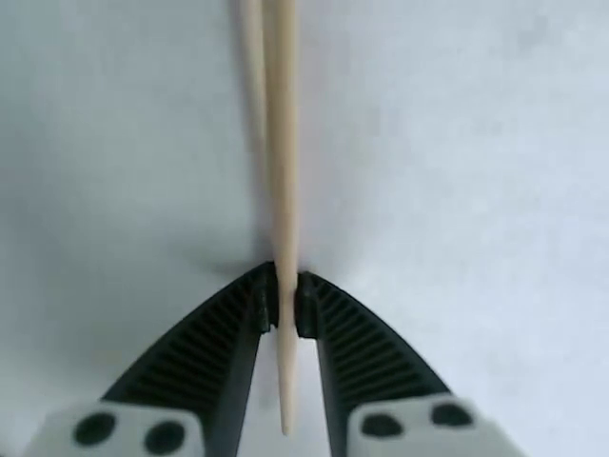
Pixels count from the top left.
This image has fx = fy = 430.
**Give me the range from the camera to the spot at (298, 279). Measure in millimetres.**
141 millimetres.

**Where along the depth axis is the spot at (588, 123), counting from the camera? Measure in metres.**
0.119 metres.

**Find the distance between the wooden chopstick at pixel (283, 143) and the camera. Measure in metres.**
0.122 metres.

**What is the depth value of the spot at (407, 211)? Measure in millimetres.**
131 millimetres.

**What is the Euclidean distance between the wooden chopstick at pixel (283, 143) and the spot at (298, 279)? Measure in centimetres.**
4.5 centimetres.

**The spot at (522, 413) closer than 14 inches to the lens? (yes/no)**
Yes.

